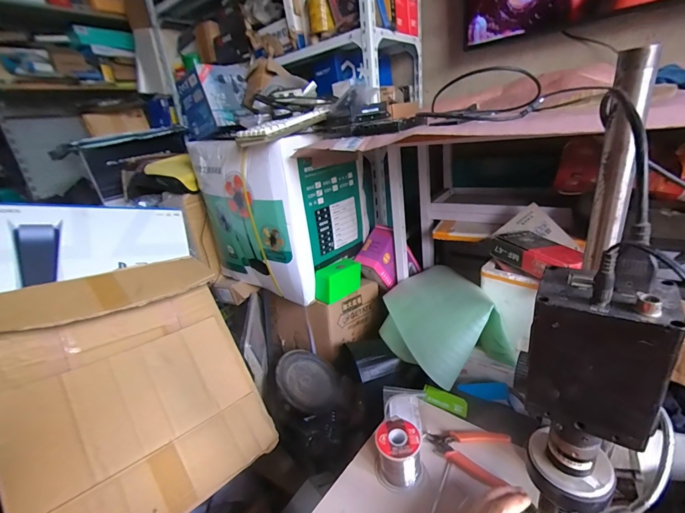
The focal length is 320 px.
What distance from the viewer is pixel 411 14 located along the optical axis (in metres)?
1.178

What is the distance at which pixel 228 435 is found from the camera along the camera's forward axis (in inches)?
26.73

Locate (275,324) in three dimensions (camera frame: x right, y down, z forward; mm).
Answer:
(-250, 254, 1215)

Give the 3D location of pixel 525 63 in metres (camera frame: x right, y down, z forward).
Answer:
(0.625, -0.659, 1.106)

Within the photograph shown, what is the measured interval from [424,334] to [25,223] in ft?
3.895

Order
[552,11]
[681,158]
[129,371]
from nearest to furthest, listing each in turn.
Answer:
[129,371]
[681,158]
[552,11]

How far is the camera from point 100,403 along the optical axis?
605 mm

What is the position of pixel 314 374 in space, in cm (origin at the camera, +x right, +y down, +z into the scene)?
(-8.6, 36.0, 98.9)

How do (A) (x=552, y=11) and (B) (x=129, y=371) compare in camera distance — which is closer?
(B) (x=129, y=371)

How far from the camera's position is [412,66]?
4.259 ft

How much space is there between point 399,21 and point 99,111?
1.164 metres

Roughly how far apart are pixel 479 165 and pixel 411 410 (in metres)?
1.360

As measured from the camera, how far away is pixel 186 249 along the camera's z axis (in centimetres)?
113.4

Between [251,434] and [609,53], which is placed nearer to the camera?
[251,434]

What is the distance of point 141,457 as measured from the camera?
0.592 meters

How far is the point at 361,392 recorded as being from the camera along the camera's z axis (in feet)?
3.327

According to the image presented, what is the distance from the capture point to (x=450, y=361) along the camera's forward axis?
83.0 cm

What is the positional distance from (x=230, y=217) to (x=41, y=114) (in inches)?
60.24

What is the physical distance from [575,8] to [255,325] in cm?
134.1

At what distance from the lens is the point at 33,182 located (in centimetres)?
185.4

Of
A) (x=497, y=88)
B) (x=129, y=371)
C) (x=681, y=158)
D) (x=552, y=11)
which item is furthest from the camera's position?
(x=497, y=88)

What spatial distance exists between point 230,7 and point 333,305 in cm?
115.0

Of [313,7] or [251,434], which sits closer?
[251,434]
